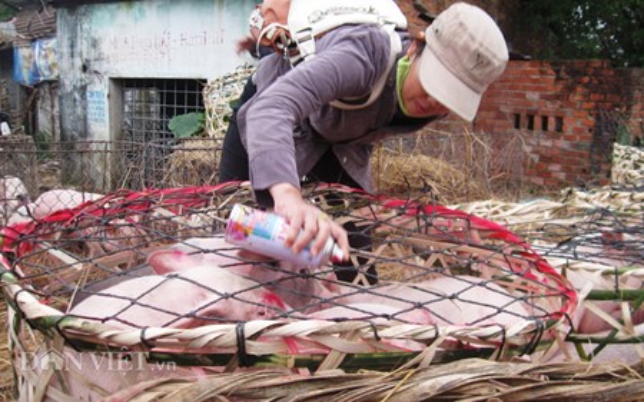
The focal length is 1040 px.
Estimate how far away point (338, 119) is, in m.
2.763
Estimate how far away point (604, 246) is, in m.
2.572
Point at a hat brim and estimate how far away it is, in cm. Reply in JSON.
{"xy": [447, 87], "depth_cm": 242.3}
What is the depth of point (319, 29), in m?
2.649
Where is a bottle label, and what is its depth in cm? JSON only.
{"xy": [265, 235], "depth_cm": 203.6}
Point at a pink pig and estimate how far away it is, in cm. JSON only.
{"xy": [181, 296], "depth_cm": 201.5}
